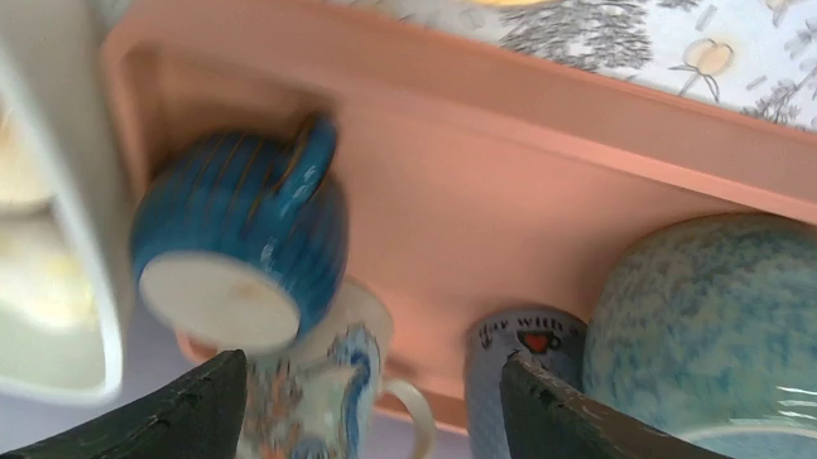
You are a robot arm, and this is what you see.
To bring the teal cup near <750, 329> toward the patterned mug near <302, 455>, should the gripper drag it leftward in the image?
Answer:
Yes
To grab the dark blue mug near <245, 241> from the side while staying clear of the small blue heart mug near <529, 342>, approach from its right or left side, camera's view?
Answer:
Left
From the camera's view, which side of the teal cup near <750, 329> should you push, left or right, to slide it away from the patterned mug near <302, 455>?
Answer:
Left
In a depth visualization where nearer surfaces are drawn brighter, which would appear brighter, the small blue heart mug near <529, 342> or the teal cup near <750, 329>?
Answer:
The teal cup
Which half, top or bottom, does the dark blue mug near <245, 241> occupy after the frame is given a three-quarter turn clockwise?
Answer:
Bottom
